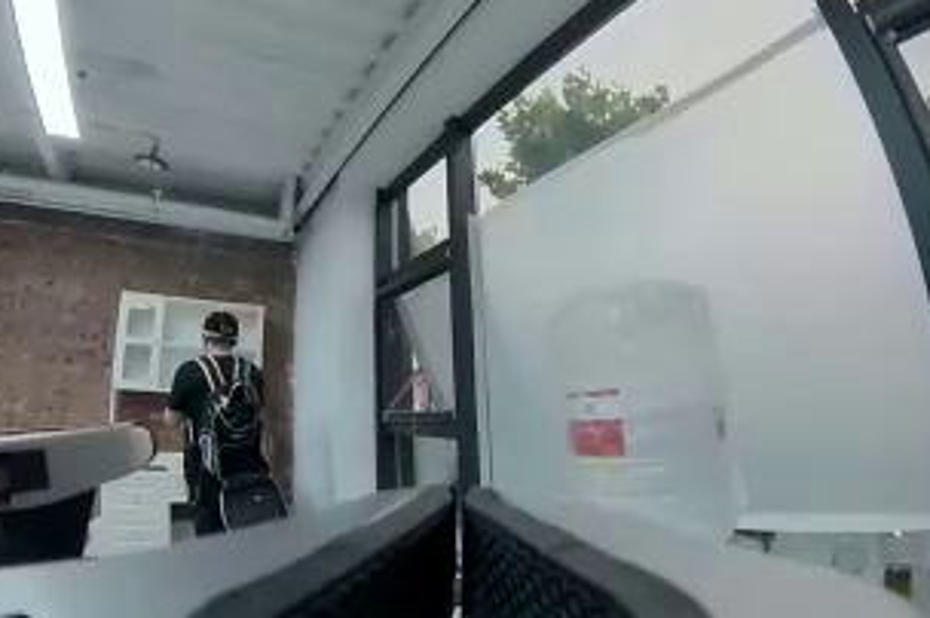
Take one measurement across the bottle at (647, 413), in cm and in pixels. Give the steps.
Physical span ≈ 22.7 cm
Opposite edges: (568, 423), (723, 404)
Span in the image = √((723 − 568)² + (423 − 404)²) = 156 px
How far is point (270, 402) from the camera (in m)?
3.177
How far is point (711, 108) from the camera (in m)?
1.172
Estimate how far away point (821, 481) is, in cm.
82.8
